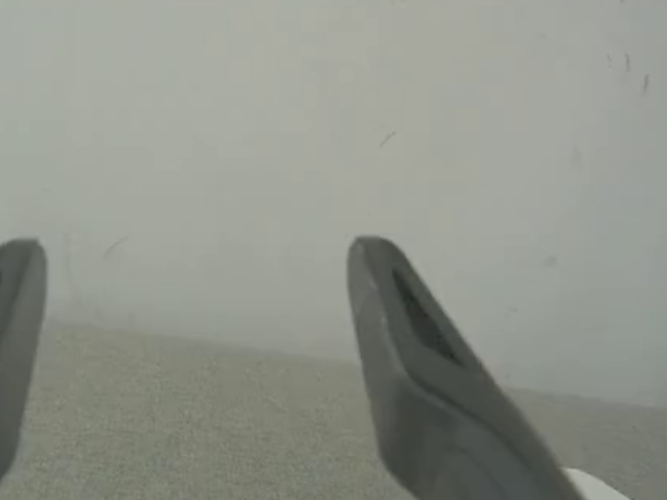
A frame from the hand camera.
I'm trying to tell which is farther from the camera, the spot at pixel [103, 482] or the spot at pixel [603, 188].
The spot at pixel [603, 188]
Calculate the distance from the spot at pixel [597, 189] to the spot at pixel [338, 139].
Approximately 20.5cm
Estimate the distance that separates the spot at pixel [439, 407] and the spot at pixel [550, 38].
Approximately 52.9cm
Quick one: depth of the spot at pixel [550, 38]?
Approximately 55.9cm
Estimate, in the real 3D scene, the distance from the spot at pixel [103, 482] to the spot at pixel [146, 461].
Approximately 2.5cm
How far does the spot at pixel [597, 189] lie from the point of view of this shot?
Approximately 62.1cm
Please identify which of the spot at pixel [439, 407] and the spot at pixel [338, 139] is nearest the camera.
The spot at pixel [439, 407]
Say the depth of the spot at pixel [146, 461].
Approximately 37.1cm
